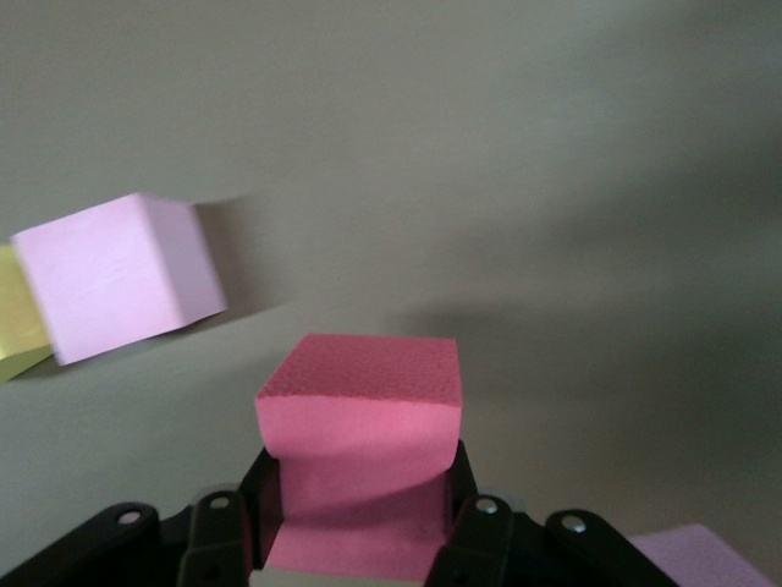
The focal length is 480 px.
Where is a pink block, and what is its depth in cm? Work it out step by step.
Location: (120, 272)
Edge pixels: (96, 206), (142, 339)
Apparent span = sqrt((142 - 96)^2 + (339 - 206)^2) = 141 px
Real span: about 6.3 cm
Distance = focal length * real span / apparent span = 480 * 6.3 / 141 = 21.4 cm
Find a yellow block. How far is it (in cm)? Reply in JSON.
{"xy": [26, 345], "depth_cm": 22.6}
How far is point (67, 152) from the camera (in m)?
0.264
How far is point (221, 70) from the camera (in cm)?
26.0
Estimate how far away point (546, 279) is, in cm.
27.2
